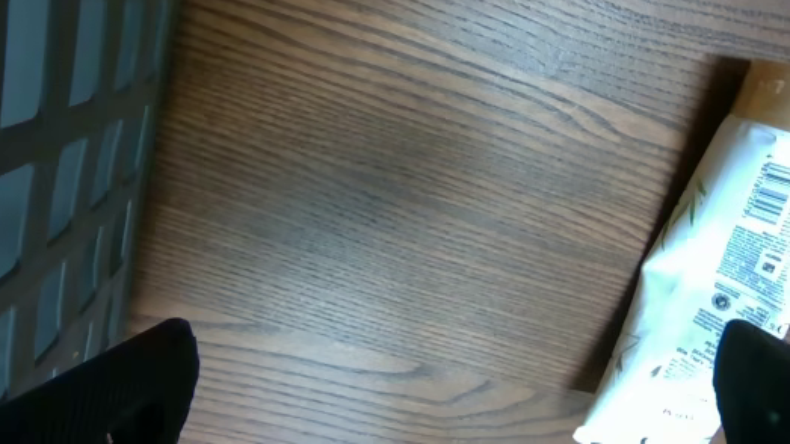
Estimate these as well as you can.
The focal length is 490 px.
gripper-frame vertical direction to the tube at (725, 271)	Down.
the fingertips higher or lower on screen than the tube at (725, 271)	Lower.
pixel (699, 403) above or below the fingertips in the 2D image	Below.
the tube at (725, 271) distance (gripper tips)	0.200 m.
